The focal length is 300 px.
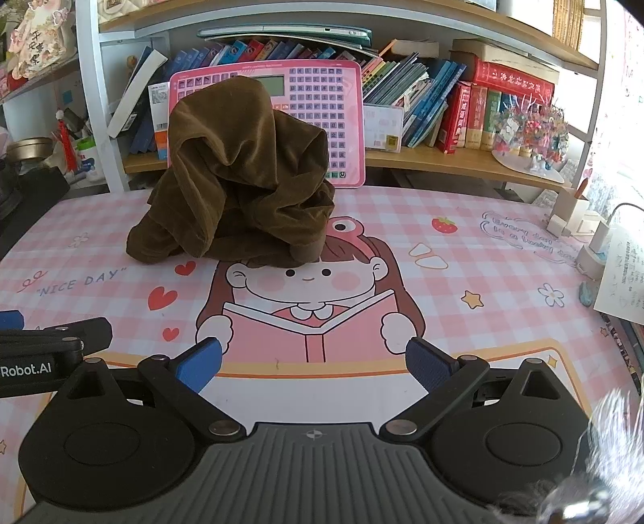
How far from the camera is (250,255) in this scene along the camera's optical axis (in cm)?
31.2

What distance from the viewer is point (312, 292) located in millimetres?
290

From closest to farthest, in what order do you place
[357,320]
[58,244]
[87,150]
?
[357,320] < [58,244] < [87,150]

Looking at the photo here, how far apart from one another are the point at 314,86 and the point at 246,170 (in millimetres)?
259

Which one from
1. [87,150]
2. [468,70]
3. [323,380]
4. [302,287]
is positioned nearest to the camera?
[323,380]

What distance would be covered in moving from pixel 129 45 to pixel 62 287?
1.739ft

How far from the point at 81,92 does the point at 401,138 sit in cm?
86.6

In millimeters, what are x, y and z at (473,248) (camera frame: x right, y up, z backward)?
(208, 26, -345)

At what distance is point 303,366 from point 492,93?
24.62 inches

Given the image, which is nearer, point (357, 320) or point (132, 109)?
point (357, 320)

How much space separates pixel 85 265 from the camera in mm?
319

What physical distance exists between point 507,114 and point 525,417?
0.580 metres

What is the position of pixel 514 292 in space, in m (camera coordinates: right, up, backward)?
(0.233, -0.026, -0.286)

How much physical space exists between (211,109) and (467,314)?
0.986 feet

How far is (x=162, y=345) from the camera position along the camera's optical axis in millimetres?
238

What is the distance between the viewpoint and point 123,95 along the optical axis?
365 mm

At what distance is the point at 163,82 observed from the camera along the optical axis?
1.257ft

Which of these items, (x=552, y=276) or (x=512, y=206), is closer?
(x=552, y=276)

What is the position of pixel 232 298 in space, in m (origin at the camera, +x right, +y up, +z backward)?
(-0.076, -0.029, -0.283)

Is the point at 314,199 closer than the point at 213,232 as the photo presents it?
No

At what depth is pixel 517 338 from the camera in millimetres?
238

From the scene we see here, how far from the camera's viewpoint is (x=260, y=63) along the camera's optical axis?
39.1cm

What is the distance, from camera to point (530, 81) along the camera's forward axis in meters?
0.391
